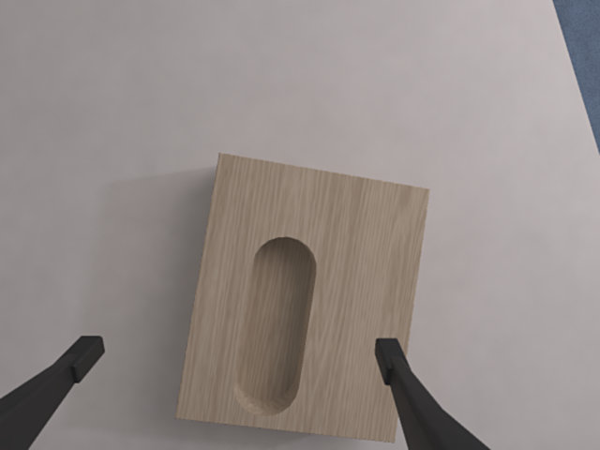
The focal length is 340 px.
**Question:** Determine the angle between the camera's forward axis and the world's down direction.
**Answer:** About 5°.

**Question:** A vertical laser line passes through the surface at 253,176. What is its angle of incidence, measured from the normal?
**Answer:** About 0°.

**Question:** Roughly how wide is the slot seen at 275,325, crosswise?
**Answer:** About 4.4 cm.

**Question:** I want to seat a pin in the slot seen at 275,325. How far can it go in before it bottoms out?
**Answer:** About 2.3 cm.

